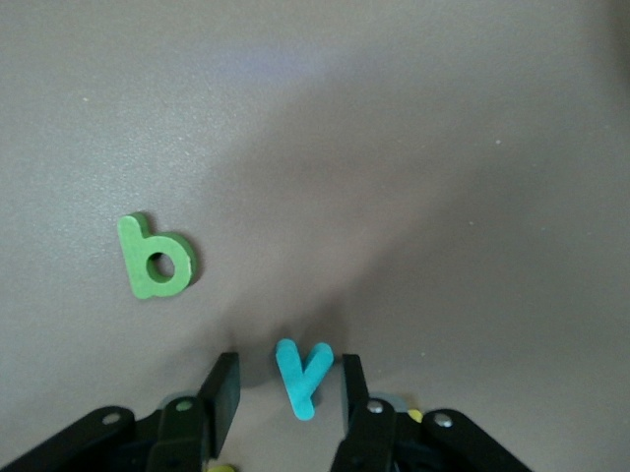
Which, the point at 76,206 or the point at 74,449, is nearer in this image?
the point at 74,449

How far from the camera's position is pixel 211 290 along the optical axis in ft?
0.50

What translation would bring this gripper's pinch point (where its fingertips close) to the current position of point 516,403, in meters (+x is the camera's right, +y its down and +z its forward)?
(0.101, 0.015, 0.007)

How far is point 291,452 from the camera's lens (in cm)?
17.0

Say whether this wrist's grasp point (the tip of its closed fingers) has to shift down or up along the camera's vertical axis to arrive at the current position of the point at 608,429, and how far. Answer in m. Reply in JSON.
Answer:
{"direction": "down", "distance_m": 0.029}

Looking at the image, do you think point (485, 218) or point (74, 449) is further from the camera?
point (485, 218)

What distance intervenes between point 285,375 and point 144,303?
0.210ft

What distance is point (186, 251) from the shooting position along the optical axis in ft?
0.47

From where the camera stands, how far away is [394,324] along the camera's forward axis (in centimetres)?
15.9

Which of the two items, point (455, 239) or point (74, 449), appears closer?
point (74, 449)

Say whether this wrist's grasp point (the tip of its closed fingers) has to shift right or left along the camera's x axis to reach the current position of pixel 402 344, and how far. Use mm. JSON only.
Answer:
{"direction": "right", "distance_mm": 47}

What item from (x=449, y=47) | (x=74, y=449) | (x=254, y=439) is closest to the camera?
(x=74, y=449)

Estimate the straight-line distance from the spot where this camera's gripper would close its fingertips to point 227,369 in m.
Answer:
0.03

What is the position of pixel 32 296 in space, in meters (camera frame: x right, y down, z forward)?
(-0.113, 0.023, 0.150)

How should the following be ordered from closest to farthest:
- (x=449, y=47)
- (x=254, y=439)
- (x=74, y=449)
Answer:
(x=74, y=449) → (x=449, y=47) → (x=254, y=439)

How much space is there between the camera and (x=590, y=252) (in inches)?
6.19

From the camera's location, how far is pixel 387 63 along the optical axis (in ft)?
0.46

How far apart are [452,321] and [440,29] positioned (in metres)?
0.11

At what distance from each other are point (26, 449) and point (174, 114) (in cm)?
15.7

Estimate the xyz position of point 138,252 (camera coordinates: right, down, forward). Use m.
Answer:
(-0.066, 0.005, 0.141)

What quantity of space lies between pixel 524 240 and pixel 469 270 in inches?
1.01

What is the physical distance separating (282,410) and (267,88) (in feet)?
0.44

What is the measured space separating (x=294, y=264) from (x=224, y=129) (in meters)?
0.06

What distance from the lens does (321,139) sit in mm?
143

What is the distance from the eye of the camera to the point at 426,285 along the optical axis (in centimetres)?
15.7

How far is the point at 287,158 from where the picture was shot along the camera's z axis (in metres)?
0.14

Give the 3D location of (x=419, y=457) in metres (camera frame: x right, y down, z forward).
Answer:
(0.028, 0.060, 0.103)
